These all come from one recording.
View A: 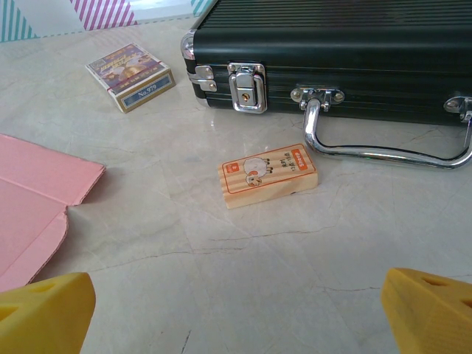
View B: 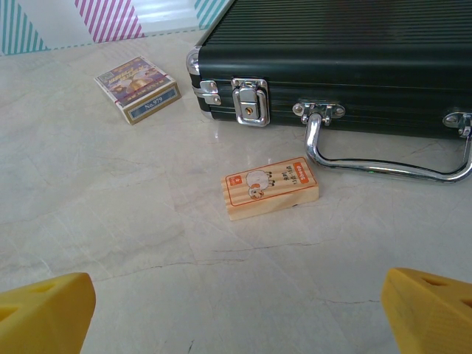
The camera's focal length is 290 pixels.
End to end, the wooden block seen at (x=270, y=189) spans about 5.9 cm.
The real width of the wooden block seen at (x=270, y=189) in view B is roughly 3.1 cm.
